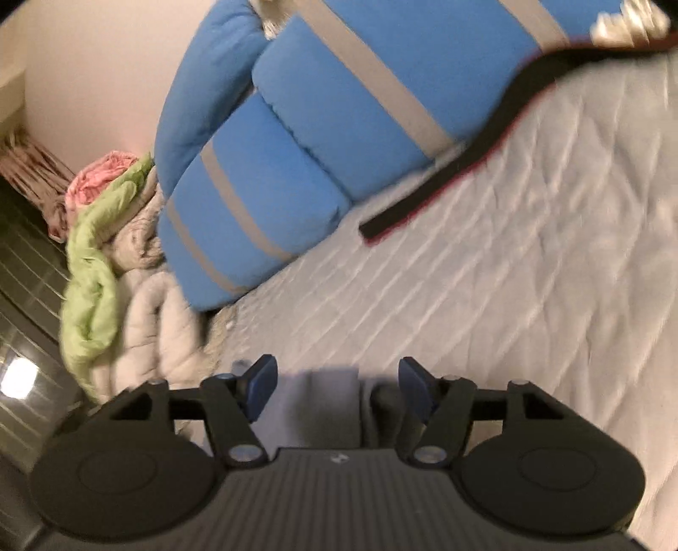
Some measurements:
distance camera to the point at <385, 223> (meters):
0.401
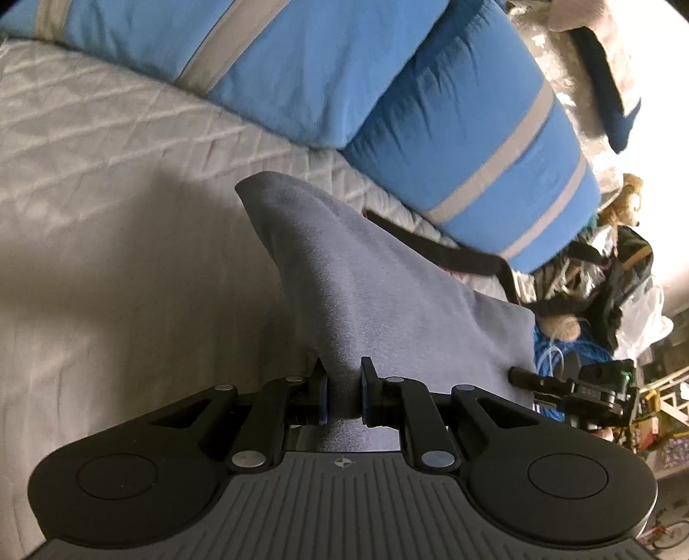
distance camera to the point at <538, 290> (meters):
0.667
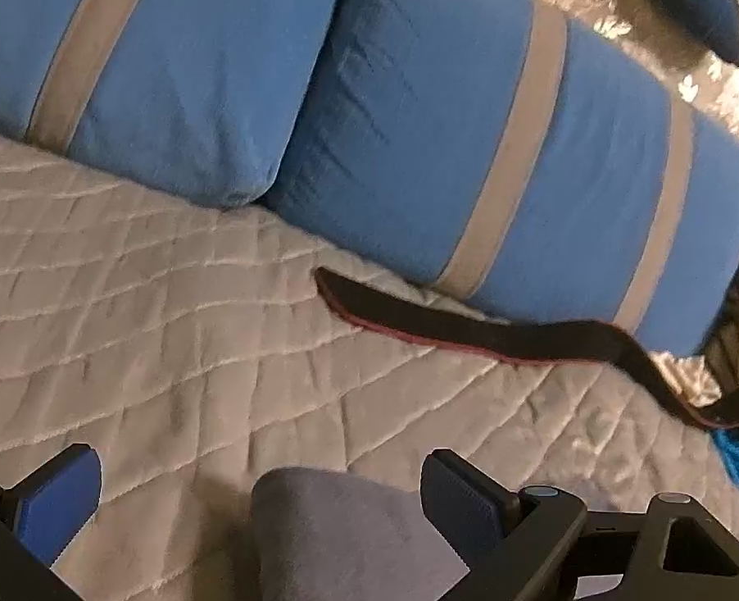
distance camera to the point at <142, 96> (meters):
0.428
